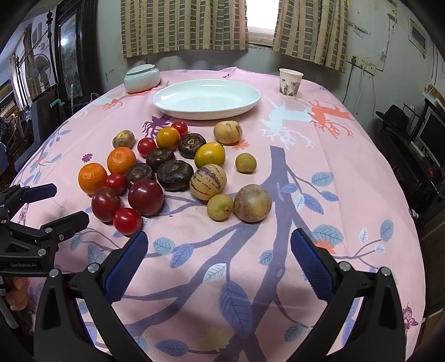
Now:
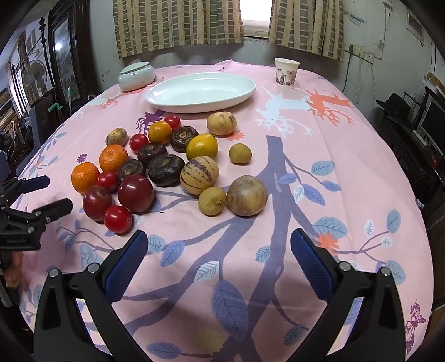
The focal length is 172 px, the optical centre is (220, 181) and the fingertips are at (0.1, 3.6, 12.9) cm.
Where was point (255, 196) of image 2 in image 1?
[261, 204]
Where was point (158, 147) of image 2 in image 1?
[167, 153]
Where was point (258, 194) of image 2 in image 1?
[263, 202]
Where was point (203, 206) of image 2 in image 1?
[212, 211]
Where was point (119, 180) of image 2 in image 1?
[128, 183]
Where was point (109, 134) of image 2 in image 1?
[117, 136]
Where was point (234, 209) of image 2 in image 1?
[240, 215]
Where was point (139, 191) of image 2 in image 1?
[150, 195]
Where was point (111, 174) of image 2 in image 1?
[119, 176]
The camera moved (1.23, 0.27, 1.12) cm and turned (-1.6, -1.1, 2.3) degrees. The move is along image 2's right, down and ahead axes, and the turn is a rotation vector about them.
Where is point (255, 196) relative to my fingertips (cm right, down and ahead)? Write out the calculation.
In image 1: (261, 204)
Lens distortion: small
With the camera's turn undone = (261, 204) rotated by (1.6, 1.1, -2.3) degrees = (265, 197)
Parallax in x = 265 - 255 = 10 px
Pixels from centre = 265 - 220 = 45 px
Depth = (focal length * move right - pixels from centre * move ahead) / parallax = (172 * 1.23 - 45 * 1.12) / 10 = (211.56 - 50.4) / 10 = 161.16 / 10 = 16.1 cm
Right of the camera = (x - centre x) * depth / focal length = (255 - 220) * 16.1 / 172 = 3.3 cm
Down from the camera = (y - centre y) * depth / focal length = (196 - 181) * 16.1 / 172 = 1.4 cm
Offset = (right, down, depth) - fingertips = (3.3, 1.4, 16.1) - (0.1, 3.6, 12.9) = (3.2, -2.2, 3.2) cm
Is that point where the fingertips would close? no
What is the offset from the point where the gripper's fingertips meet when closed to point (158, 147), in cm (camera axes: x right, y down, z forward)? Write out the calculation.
In image 1: (167, 153)
Lens distortion: too large to triangulate
Estimated depth ~ 22.0 cm
Right of the camera ~ -8.5 cm
Down from the camera ~ -4.7 cm
Offset = (right, down, depth) - fingertips = (-8.5, -4.7, 22.0) - (0.1, 3.6, 12.9) = (-8.6, -8.3, 9.1) cm
Is that point where the fingertips would close? no
